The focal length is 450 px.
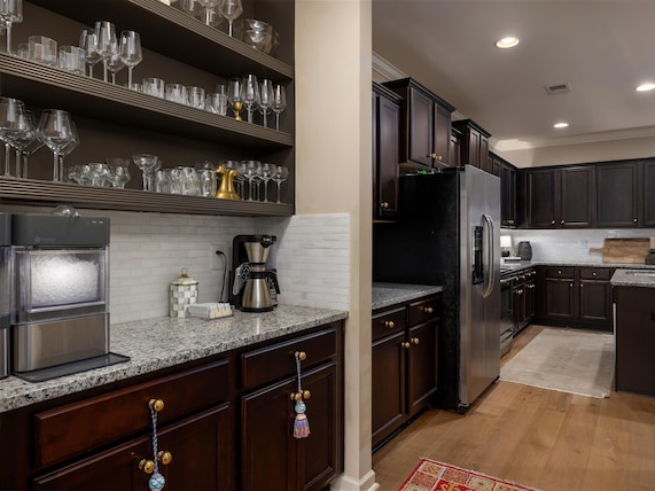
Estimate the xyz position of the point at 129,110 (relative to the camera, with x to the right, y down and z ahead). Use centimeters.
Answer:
(-74, -50, 169)

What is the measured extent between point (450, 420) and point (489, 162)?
11.0 feet

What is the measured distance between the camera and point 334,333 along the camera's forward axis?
2.05 metres

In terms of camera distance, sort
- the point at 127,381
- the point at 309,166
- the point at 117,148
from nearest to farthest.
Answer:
the point at 127,381, the point at 117,148, the point at 309,166

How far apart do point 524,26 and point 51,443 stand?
11.4 ft

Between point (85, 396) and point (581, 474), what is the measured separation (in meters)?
2.37

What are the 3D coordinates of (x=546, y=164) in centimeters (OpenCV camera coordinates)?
(329, -121, 670)

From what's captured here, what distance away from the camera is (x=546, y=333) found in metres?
5.72

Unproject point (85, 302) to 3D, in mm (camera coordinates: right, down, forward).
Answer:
(-701, 165, 1318)

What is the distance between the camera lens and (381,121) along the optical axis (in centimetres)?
297

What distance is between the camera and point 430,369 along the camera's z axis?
10.1 ft

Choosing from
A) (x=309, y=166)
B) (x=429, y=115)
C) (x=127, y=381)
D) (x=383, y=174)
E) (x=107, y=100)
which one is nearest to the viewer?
(x=127, y=381)

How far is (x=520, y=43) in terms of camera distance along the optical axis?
333 cm

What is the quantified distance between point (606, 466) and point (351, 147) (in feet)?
7.08

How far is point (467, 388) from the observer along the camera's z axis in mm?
3119

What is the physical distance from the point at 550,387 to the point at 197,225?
10.1ft

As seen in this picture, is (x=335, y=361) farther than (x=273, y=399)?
Yes

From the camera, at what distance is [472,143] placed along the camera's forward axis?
446 centimetres

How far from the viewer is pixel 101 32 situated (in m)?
1.58

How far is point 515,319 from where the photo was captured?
5276mm

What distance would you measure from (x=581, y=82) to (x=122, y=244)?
4195 millimetres

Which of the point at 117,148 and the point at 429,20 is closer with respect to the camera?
the point at 117,148

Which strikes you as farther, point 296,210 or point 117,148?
point 296,210
